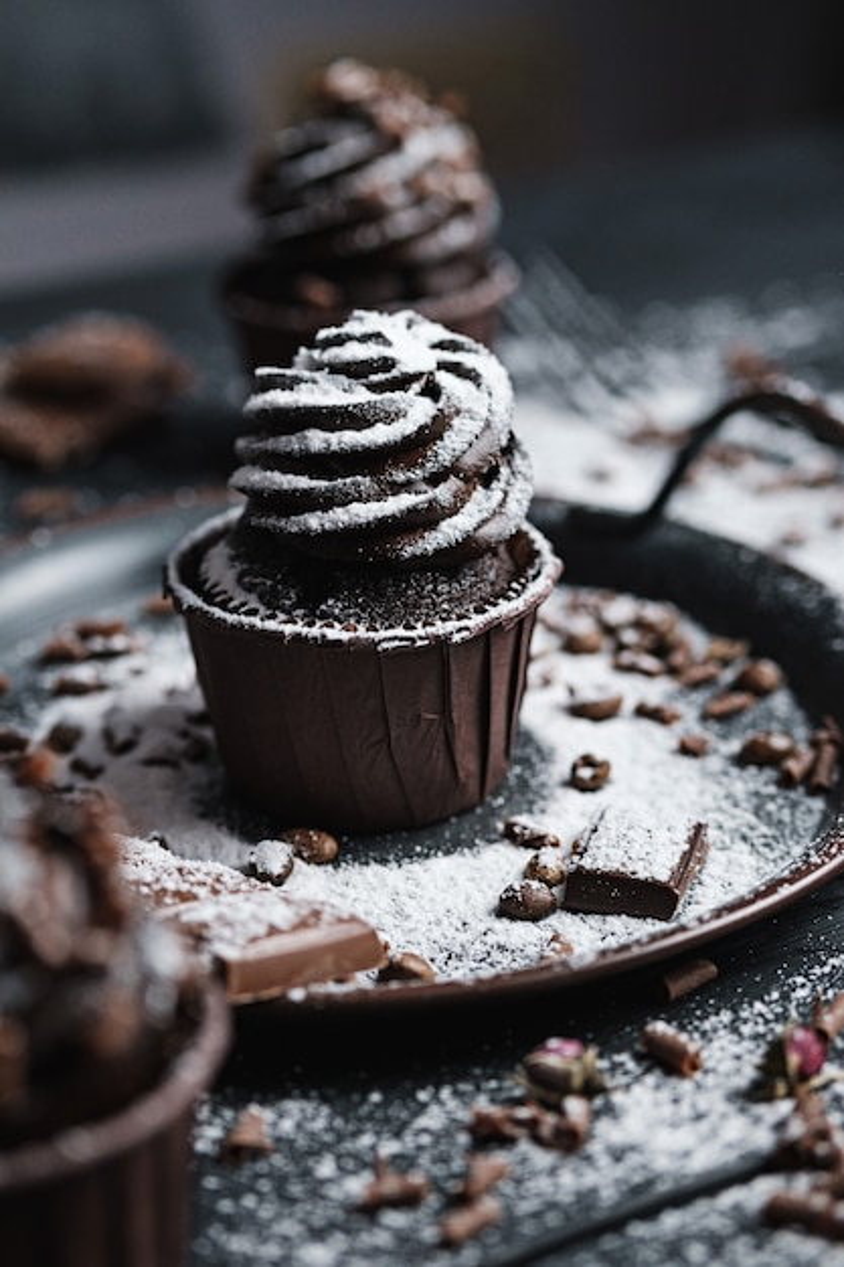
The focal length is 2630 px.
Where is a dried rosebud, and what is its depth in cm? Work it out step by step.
Pixel: (561, 1071)
Endpoints: (517, 1075), (600, 1069)
Span in the image = sqrt((600 - 517)^2 + (1075 - 1069)^2) = 83 px
Real span: about 1.2 cm
Distance from the camera = focal length * real span / span in the image = 2630 * 1.2 / 83 = 38.0 cm
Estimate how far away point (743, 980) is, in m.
0.403
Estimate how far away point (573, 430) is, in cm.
64.9
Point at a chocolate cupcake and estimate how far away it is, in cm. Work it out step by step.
Pixel: (371, 579)
Endpoints: (343, 826), (403, 312)
Span in the image = sqrt((403 - 343)^2 + (826 - 312)^2) = 517 px
Real span: about 8.6 cm
Distance from the camera = focal length * real span / span in the image = 2630 * 8.6 / 517 = 43.7 cm
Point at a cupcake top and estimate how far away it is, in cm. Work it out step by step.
Pixel: (385, 448)
Endpoints: (239, 440), (525, 454)
Span in the image = sqrt((525 - 239)^2 + (454 - 440)^2) = 286 px
Real span: about 4.7 cm
Distance from the camera = focal length * real span / span in the image = 2630 * 4.7 / 286 = 43.2 cm
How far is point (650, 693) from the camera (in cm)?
49.9
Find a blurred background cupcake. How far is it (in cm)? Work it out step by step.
Pixel: (365, 215)
Endpoints: (239, 345), (462, 122)
Span in the image = sqrt((462 - 239)^2 + (345 - 122)^2) = 315 px
Real span: about 7.4 cm
Distance from the camera = focal length * real span / span in the image = 2630 * 7.4 / 315 = 61.8 cm
